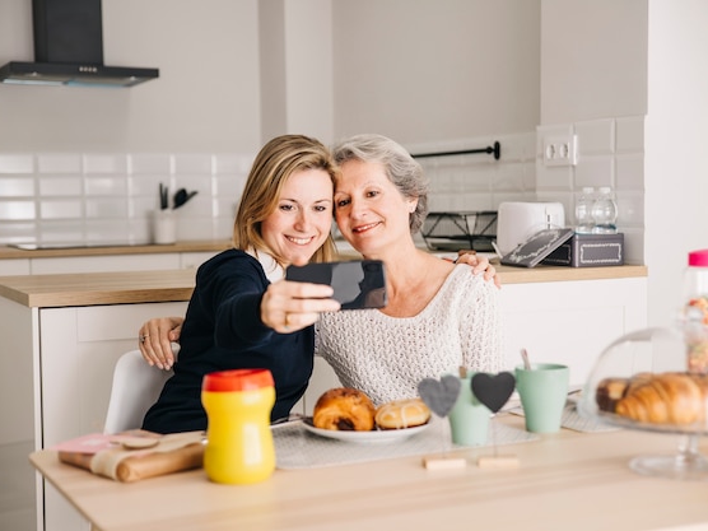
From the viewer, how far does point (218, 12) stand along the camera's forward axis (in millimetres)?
5368

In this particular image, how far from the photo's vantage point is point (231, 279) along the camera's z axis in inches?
72.8

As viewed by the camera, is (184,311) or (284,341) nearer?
(284,341)

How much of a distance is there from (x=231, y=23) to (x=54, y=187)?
1.27 m

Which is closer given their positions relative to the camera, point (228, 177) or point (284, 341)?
point (284, 341)

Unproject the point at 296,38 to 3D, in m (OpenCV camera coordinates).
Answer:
(-0.30, -1.16, 5.22)

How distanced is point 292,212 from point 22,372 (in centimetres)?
105

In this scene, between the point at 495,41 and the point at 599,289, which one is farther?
the point at 495,41

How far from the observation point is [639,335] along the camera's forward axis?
57.1 inches

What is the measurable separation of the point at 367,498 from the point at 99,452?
40 cm

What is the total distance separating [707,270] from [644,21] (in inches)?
74.1

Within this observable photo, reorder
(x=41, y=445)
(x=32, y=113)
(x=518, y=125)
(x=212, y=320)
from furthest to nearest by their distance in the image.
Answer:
1. (x=32, y=113)
2. (x=518, y=125)
3. (x=41, y=445)
4. (x=212, y=320)

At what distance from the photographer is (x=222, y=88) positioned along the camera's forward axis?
212 inches

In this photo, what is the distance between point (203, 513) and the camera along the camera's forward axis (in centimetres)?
123

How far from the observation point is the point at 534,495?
4.22 ft

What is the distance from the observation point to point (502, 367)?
2.21 m

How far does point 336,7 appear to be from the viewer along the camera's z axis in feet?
17.4

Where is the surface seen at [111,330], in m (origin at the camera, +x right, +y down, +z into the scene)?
(-0.63, 0.17, 2.64)

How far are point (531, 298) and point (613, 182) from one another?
20.9 inches

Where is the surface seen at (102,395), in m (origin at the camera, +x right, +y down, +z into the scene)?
(-0.65, 0.34, 2.65)

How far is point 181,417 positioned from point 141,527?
801mm

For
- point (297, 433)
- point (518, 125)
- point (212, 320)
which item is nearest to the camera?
point (297, 433)

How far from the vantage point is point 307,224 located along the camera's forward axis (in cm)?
206
